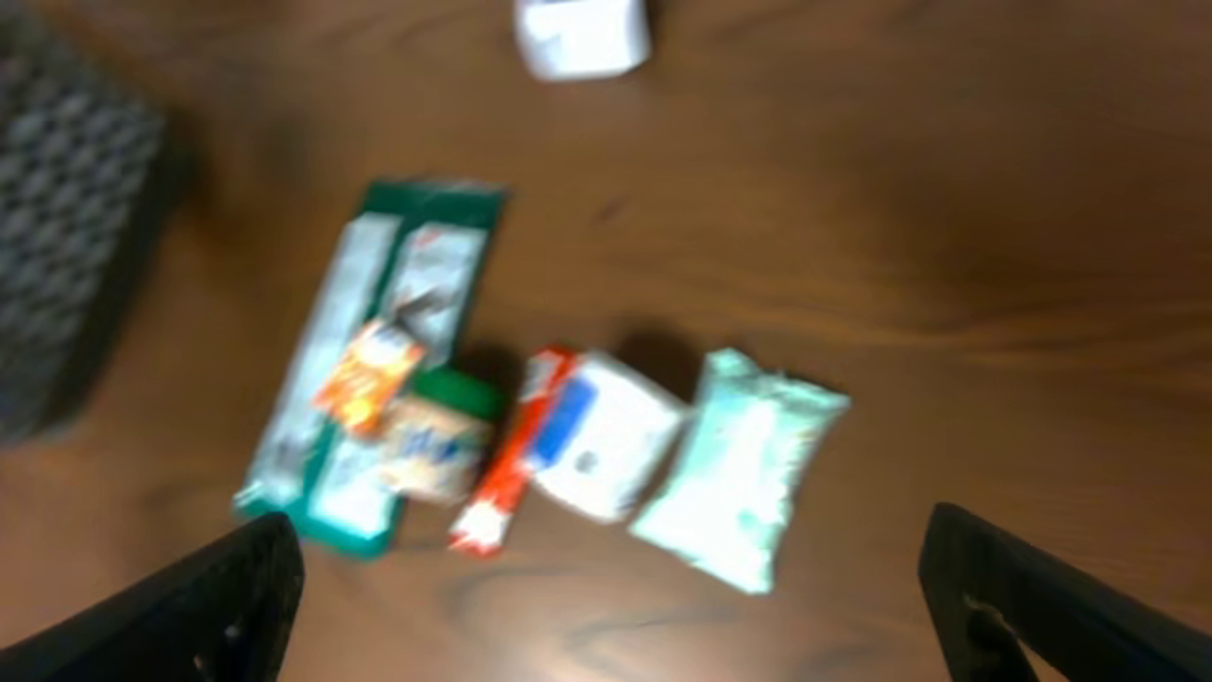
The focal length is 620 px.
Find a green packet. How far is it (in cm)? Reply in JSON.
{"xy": [716, 518], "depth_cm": 37.9}
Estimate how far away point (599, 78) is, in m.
0.520
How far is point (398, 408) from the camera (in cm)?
41.8
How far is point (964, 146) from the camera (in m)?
0.423
